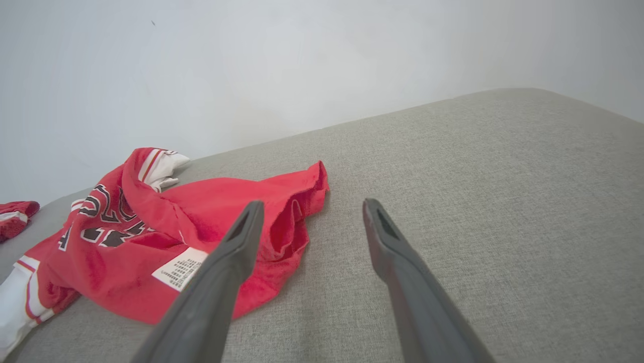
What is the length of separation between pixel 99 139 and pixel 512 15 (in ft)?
3.203

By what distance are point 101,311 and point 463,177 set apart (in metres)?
0.341

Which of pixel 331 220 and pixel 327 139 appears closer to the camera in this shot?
pixel 331 220

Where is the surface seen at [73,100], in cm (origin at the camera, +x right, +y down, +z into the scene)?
(-60.4, -23.8, 55.7)

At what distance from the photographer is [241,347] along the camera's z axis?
0.158 m

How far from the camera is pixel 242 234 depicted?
90 millimetres

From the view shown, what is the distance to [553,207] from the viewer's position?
0.181m

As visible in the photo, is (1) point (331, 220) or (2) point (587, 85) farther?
(2) point (587, 85)

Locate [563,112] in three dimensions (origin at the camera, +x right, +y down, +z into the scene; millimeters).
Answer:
(287, -106, 288)

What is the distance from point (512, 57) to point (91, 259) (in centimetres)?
74.0

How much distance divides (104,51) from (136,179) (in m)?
0.413

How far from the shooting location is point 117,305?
0.584ft

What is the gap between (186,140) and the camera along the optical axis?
24.06 inches

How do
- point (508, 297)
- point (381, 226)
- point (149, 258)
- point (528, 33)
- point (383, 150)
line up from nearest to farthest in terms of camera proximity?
1. point (381, 226)
2. point (508, 297)
3. point (149, 258)
4. point (383, 150)
5. point (528, 33)

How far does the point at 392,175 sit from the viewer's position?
9.94 inches

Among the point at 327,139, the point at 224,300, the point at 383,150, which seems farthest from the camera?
the point at 327,139

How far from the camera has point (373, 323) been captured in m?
0.152

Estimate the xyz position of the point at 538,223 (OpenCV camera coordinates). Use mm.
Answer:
(153, 16, 174)

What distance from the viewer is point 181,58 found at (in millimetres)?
510

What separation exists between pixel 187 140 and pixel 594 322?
2.369 feet

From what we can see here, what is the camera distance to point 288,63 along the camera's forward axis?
20.30 inches

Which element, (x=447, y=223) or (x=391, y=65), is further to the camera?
(x=391, y=65)

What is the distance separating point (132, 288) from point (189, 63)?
0.511 meters
